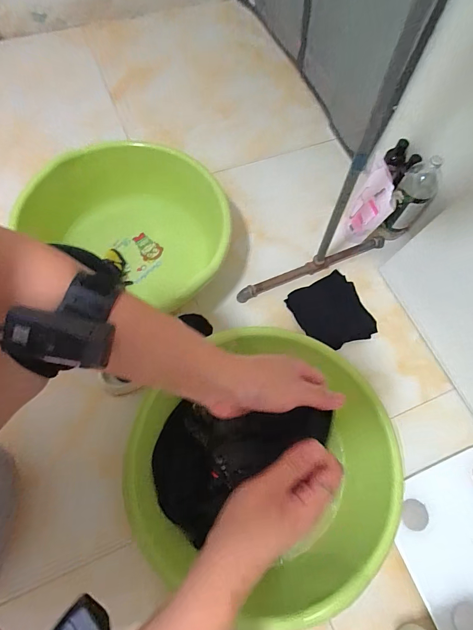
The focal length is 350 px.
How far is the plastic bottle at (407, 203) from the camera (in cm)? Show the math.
Edges: (437, 156), (386, 240)
Actual size: about 24.5 cm
Size in pixels = sqrt((437 - 386)^2 + (240 - 156)^2) = 98 px
Depth = focal length * actual size / size in pixels = 350 * 24.5 / 98 = 87.5 cm
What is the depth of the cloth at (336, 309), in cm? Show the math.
Edges: (329, 273), (369, 339)
Actual size: about 18.4 cm
Size in pixels = sqrt((369 - 329)^2 + (339 - 273)^2) = 77 px
Depth = focal length * actual size / size in pixels = 350 * 18.4 / 77 = 83.6 cm
